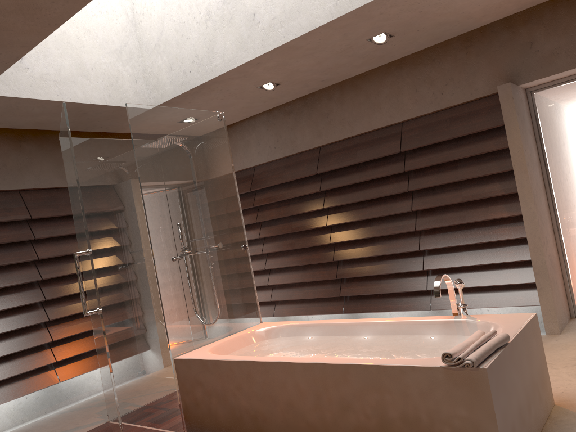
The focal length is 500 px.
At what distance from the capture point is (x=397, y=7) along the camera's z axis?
10.8 ft

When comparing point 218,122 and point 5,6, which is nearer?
point 5,6

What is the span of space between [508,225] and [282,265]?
2.50m

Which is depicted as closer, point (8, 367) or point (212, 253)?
point (212, 253)

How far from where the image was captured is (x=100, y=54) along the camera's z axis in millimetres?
4263

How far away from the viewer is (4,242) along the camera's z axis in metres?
4.35

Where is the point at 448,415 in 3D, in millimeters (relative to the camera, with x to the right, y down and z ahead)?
(680, 847, 2112)

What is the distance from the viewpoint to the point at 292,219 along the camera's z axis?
18.6 feet

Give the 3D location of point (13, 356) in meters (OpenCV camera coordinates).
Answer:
(-2.38, 1.22, 4.34)

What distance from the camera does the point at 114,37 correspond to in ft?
14.4

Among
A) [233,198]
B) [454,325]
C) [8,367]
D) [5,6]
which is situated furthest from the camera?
[8,367]

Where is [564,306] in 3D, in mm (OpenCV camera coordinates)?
(2287, 747, 4127)

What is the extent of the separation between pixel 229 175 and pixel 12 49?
1664 mm

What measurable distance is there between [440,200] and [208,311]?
2337mm

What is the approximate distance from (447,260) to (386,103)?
1609 mm

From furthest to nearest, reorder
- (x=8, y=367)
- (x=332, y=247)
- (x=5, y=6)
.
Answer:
(x=332, y=247)
(x=8, y=367)
(x=5, y=6)

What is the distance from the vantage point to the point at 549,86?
13.8 feet

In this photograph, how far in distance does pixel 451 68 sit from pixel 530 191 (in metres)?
1.31

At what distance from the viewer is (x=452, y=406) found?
2.10 metres

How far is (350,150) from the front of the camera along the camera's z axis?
5.13 m

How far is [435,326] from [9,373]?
3541mm

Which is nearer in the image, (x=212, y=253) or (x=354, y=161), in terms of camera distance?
(x=212, y=253)

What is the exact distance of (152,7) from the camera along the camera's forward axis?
4.42 meters
